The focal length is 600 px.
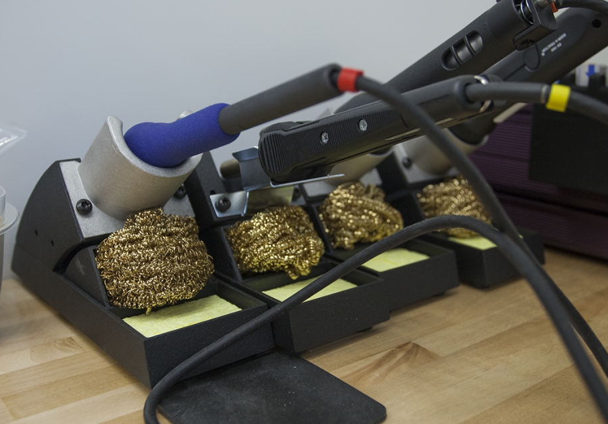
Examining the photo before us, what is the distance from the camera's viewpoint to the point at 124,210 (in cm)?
51

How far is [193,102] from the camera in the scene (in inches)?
29.5

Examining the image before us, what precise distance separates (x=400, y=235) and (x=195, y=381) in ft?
0.61

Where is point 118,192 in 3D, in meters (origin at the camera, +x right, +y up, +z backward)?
(-0.15, 0.02, -0.50)

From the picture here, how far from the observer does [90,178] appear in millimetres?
519

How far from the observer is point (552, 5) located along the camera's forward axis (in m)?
0.44

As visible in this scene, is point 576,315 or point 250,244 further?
point 250,244

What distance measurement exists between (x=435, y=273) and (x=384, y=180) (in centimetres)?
16

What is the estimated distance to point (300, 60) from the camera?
0.81 m

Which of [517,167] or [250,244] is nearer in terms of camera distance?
[250,244]

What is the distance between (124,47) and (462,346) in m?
0.49

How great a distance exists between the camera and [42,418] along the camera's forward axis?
0.41m

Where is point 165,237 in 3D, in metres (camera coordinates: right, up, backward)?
(-0.11, -0.02, -0.50)

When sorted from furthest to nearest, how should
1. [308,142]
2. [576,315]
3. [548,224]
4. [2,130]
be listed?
1. [548,224]
2. [2,130]
3. [308,142]
4. [576,315]

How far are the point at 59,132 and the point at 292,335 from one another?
38cm

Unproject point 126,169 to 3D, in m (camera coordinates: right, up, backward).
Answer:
(-0.14, 0.03, -0.48)

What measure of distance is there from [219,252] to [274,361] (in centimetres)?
13

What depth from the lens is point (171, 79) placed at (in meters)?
0.73

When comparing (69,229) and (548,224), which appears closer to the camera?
(69,229)

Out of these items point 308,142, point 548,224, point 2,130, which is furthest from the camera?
point 548,224

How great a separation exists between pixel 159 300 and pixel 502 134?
0.49 meters

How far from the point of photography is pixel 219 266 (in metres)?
0.56

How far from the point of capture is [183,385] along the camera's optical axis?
437 millimetres
